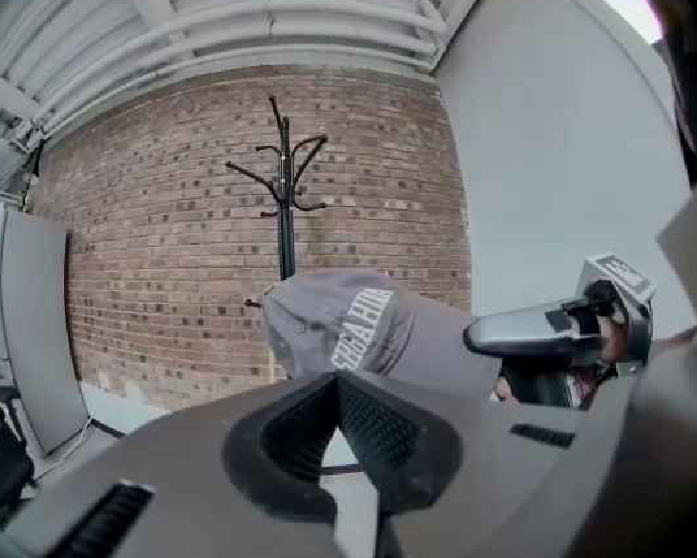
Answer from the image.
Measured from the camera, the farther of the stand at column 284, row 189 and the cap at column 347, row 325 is the stand.
